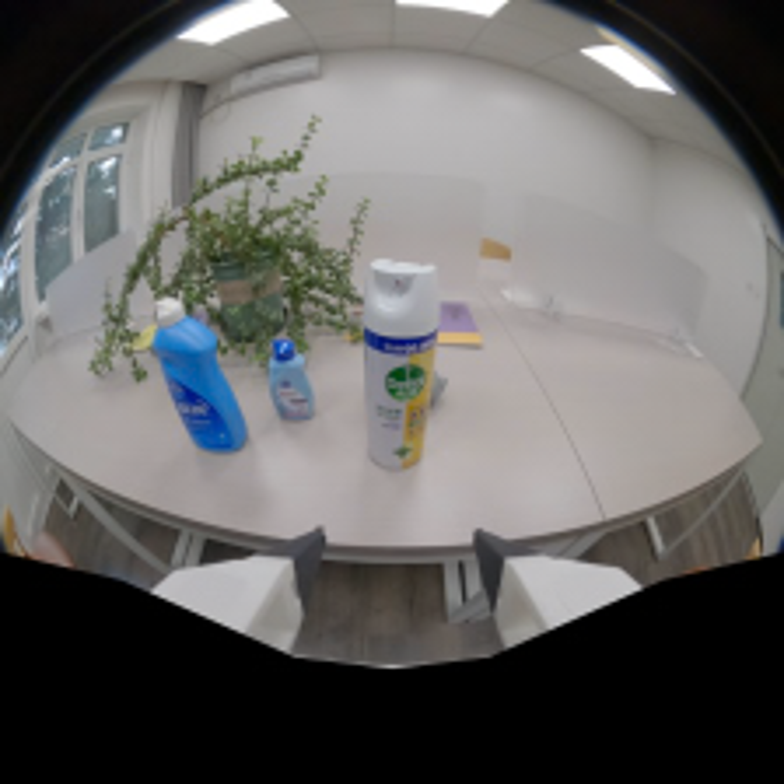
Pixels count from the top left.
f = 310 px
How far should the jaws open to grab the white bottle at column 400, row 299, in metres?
0.056 m
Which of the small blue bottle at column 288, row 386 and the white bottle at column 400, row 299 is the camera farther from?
the small blue bottle
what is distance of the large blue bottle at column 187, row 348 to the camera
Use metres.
0.250 m
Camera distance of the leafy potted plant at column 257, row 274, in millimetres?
462 mm
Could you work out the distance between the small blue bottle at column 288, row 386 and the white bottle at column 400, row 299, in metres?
0.197 m
